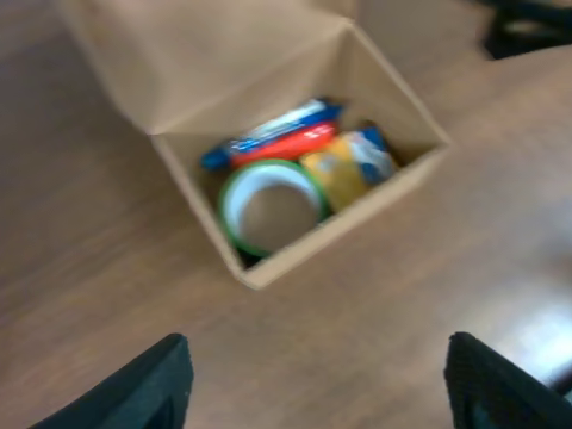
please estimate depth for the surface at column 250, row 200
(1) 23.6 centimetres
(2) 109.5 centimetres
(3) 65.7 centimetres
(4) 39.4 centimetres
4
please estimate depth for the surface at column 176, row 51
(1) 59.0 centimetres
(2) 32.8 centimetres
2
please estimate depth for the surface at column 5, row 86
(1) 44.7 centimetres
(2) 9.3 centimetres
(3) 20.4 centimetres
1
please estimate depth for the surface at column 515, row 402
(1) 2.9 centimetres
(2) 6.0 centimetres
2
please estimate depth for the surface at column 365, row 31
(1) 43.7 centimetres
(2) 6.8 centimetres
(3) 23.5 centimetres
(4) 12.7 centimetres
1
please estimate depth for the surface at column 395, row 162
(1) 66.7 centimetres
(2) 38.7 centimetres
2
